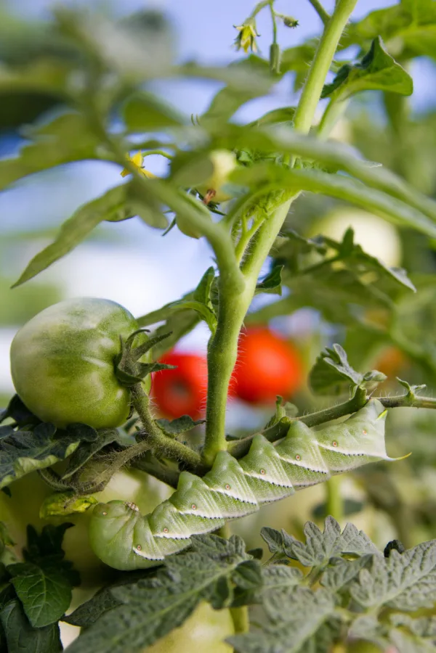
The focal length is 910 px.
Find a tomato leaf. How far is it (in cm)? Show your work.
Pixel: (77, 231)
Endpoints: (13, 286), (125, 187)
Apparent size = √((125 − 13)² + (286 − 187)²) = 149 px
True size ≈ 4.0 cm
Depth = focal length × true size / apparent size = 910 × 4.0 / 149 = 24.4 cm
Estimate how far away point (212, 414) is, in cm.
29.0
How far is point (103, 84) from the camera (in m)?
0.206
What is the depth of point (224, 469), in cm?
29.4
